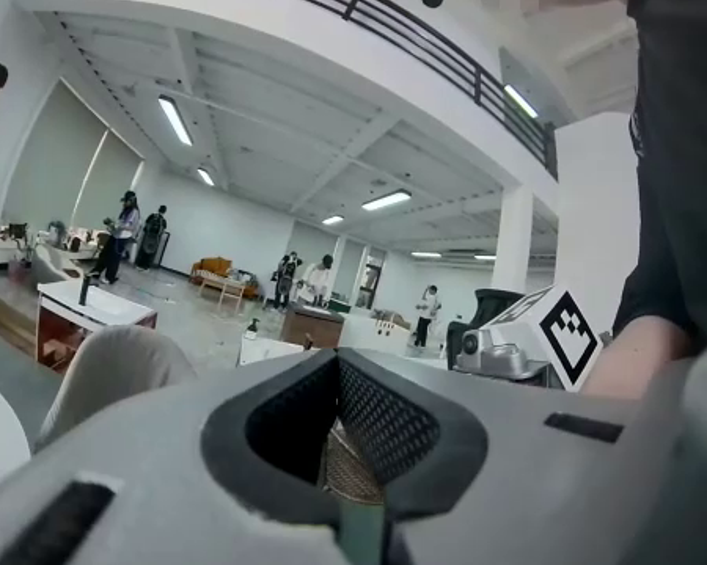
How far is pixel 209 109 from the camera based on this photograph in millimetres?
2136

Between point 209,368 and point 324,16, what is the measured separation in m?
3.373

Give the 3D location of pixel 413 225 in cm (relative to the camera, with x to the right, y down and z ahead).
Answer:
(123.1, -112.6, 461.4)

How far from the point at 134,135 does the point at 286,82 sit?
4.135 metres

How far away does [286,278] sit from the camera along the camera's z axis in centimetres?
448.5

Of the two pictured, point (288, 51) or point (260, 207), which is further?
point (260, 207)

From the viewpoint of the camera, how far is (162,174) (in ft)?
12.506

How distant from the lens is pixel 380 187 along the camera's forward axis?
3.640m

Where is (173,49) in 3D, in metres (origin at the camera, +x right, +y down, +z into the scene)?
(-1.438, -1.795, 0.995)

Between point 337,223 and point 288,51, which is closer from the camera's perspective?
point 288,51

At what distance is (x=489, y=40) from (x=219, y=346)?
5.749 meters

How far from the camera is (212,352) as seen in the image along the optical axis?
262.1 centimetres

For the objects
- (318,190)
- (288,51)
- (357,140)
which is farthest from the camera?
(318,190)

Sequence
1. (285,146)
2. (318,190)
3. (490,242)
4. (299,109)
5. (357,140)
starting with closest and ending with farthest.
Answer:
(299,109) < (357,140) < (285,146) < (318,190) < (490,242)

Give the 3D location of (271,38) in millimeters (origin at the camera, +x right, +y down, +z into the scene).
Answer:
(-495, -1486, 926)

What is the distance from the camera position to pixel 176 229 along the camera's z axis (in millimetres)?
4122

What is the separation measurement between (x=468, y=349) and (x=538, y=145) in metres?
3.730

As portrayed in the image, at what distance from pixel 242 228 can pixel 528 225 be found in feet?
15.831

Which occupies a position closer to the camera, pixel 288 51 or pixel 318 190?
pixel 288 51

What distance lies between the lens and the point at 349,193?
13.841ft

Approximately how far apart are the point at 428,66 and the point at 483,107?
30.32 inches

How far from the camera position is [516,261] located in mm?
2007

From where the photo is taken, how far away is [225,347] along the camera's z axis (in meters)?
2.850
